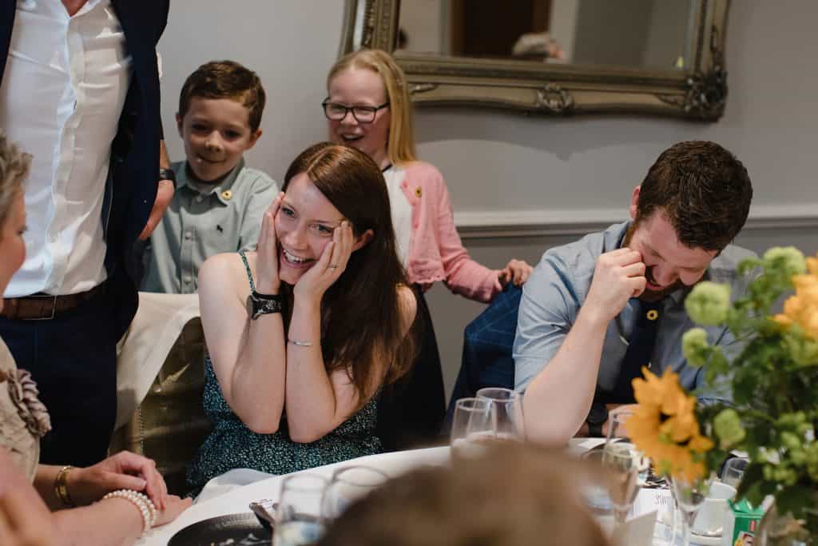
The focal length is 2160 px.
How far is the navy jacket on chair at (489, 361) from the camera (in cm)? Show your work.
Endpoints: (520, 286), (449, 421)
True size ≈ 21.6 cm
Apparent size = √((520 - 449)² + (421 - 286)²) = 153 px
Distance from the camera = focal length × true size / apparent size = 2160 × 21.6 / 153 = 304.9 cm
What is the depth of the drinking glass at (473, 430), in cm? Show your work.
Endpoints: (471, 397), (471, 453)
True size ≈ 6.3 cm
Apparent size = 453 - 397 = 56 px
Distance from the camera = focal length × true size / apparent size = 2160 × 6.3 / 56 = 243.0 cm
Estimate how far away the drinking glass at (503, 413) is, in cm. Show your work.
Endpoints: (499, 387), (499, 437)
True size ≈ 5.7 cm
Apparent size = 437 - 387 = 50 px
Distance from the camera = focal length × true size / apparent size = 2160 × 5.7 / 50 = 246.2 cm
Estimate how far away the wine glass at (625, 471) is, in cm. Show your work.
Endpoints: (610, 410), (631, 512)
True size ≈ 11.5 cm
Apparent size = √((631 - 610)² + (512 - 410)²) = 104 px
Distance from the camera = focal length × true size / apparent size = 2160 × 11.5 / 104 = 238.8 cm
